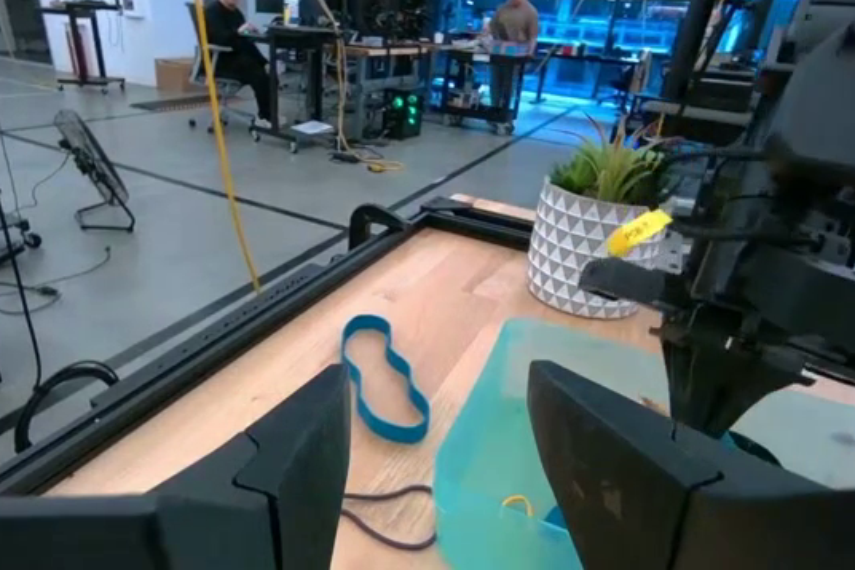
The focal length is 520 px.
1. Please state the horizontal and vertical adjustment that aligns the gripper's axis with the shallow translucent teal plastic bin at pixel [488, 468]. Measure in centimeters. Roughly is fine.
6 to the right, then 18 down
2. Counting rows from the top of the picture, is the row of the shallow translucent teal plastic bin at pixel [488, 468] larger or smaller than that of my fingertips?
larger
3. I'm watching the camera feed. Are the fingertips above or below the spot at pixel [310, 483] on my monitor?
above
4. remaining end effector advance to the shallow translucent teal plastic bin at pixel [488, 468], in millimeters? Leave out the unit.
186
